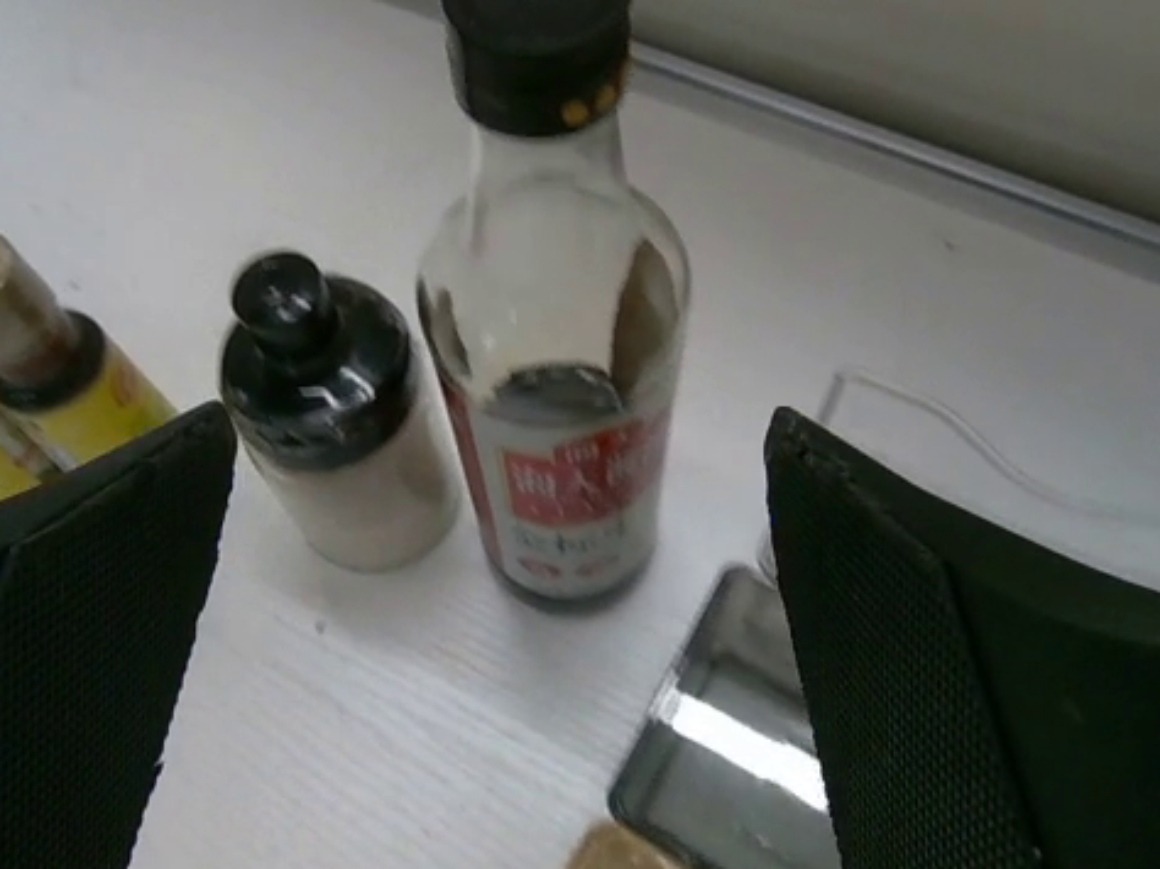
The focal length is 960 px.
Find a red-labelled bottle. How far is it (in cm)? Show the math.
Position in the image: (554, 346)
Opposite edges: (423, 255), (689, 277)
Size in pixels = sqrt((689 - 423)^2 + (277 - 255)^2) = 267 px
Physical size: about 6.2 cm
Depth = focal length * physical size / size in pixels = 960 * 6.2 / 267 = 22.3 cm
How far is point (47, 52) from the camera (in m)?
0.524
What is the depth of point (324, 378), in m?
0.270
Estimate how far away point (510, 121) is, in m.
0.159
